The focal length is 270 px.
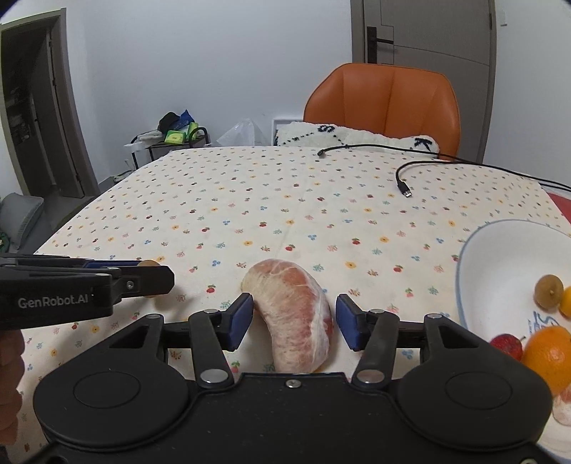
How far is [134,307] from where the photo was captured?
0.173 meters

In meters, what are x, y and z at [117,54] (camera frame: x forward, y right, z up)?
(1.460, -1.467, 1.514)

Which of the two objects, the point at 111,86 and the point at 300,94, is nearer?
the point at 300,94

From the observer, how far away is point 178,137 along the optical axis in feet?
5.217

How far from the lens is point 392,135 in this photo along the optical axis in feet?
2.352

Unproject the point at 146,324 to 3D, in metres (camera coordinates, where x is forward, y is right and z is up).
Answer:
(0.078, -0.051, -0.031)

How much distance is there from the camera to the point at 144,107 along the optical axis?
1729mm

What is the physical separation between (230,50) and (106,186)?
6.016 feet

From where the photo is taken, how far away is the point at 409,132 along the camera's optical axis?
0.674m

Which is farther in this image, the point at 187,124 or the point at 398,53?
the point at 187,124

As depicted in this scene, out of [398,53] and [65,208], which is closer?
[398,53]

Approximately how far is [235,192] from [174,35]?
187.5 cm

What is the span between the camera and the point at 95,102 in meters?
1.770

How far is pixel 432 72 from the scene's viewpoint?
596 millimetres

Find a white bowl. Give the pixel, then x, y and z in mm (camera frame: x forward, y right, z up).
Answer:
(482, 264), at (154, 133, -20)

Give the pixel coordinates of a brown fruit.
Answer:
[548,291]

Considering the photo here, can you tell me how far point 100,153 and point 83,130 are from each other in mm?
330

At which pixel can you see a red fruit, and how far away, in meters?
(507, 345), 0.101 meters

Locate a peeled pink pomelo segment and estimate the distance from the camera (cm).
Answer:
(293, 303), 13.1 cm

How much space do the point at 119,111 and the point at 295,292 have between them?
2.529m

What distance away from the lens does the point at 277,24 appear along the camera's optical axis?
4.012 feet
